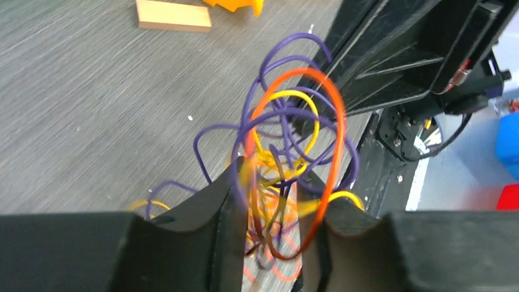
1. Give an estimate of the overall length of the small wooden block. Round it.
Approx. 7 cm
2. Could a parallel gripper set to 6 cm close around the small wooden block? True or false?
True
3. What's the camera's distance to the small wooden block? Round it.
Approx. 31 cm
